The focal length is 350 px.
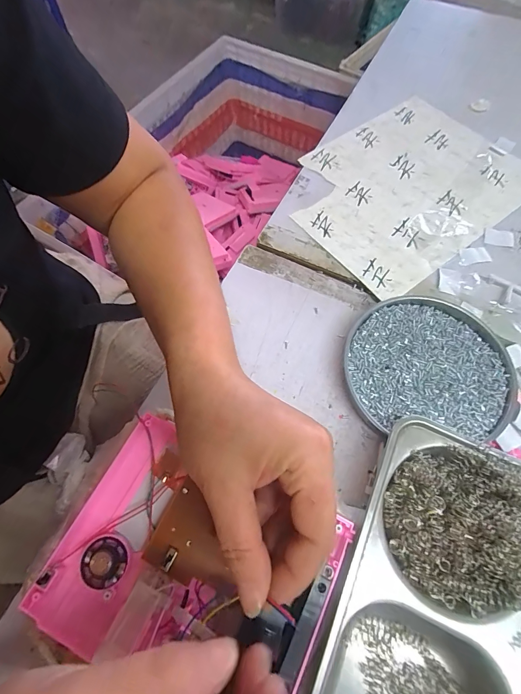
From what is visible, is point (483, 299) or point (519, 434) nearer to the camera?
point (519, 434)

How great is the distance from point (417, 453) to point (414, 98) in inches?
18.80

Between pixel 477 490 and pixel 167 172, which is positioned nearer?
pixel 477 490

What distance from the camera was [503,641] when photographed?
205 mm

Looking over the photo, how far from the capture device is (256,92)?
1.048 m

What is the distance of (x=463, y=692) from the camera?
0.672 ft

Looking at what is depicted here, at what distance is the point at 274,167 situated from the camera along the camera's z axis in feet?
3.465

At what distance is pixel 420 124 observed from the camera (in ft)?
1.473

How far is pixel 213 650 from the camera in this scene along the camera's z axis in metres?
0.138

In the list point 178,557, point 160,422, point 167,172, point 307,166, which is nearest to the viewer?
point 178,557

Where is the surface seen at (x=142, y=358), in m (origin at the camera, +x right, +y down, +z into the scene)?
(-0.128, 0.012, 0.380)

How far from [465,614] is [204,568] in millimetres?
160

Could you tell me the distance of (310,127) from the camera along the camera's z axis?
1.047m

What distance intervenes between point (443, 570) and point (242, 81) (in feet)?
4.115

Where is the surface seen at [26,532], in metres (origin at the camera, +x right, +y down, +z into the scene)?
(-0.226, 0.180, 0.343)

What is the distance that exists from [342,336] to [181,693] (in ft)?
0.864

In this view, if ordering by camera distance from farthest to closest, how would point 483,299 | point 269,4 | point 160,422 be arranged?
point 269,4 > point 483,299 > point 160,422

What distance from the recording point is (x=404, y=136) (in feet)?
1.439

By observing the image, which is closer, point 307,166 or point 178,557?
point 178,557

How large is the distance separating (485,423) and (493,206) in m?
0.255

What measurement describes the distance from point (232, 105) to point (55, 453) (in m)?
1.229

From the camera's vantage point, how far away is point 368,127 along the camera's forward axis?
1.444 feet

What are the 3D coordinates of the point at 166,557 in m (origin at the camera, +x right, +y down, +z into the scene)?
(-0.058, 0.131, 0.220)
